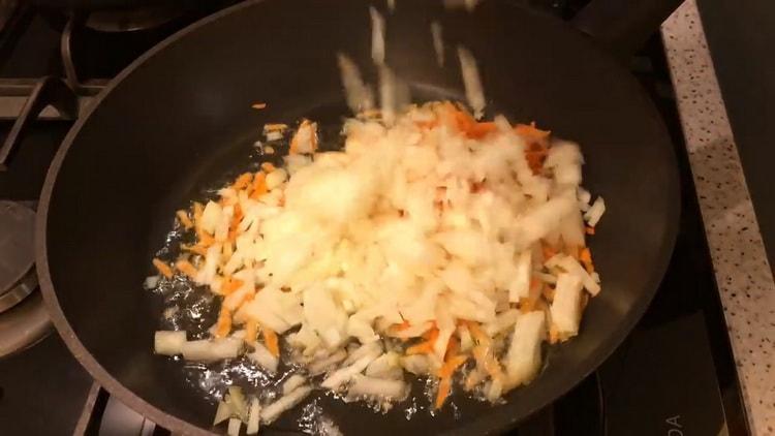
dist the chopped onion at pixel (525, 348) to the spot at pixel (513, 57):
14.6 cm
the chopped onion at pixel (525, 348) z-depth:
49.2 cm
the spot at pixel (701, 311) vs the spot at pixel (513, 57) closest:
the spot at pixel (701, 311)
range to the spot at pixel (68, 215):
51.7 cm
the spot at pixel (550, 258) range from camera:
52.0 cm
